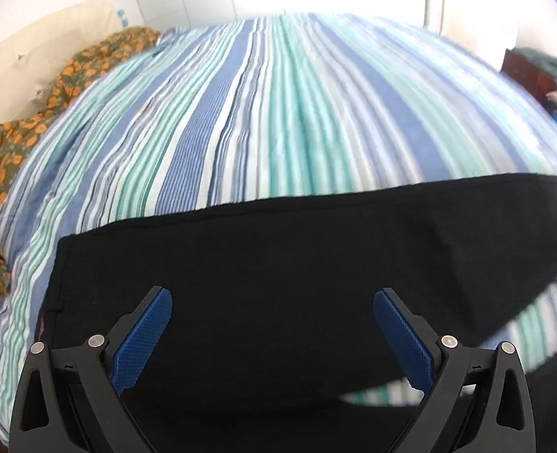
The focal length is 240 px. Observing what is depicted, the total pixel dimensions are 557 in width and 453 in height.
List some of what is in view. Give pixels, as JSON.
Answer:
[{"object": "cream pillow", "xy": [29, 57]}, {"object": "dark wooden cabinet", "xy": [527, 72]}]

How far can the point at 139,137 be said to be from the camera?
35.1cm

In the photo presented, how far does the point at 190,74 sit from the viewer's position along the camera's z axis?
1.677 ft

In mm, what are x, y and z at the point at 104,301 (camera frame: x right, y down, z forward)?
(-167, 74, 183)

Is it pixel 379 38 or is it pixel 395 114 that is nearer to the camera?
pixel 395 114

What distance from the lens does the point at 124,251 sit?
222 millimetres

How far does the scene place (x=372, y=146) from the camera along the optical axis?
0.280 meters

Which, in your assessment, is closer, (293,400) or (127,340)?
(127,340)

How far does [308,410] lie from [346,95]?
1.378 feet

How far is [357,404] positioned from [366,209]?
0.554 feet

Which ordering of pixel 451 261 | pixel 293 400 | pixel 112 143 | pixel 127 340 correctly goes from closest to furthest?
pixel 127 340 → pixel 293 400 → pixel 451 261 → pixel 112 143

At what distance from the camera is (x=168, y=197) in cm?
26.9

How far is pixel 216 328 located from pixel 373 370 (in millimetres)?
116

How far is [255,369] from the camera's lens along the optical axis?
0.141m

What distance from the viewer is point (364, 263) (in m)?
0.190

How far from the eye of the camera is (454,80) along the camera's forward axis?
0.392 meters

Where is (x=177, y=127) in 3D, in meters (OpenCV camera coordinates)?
(-0.166, -0.163, 0.353)

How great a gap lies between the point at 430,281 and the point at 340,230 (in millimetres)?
93
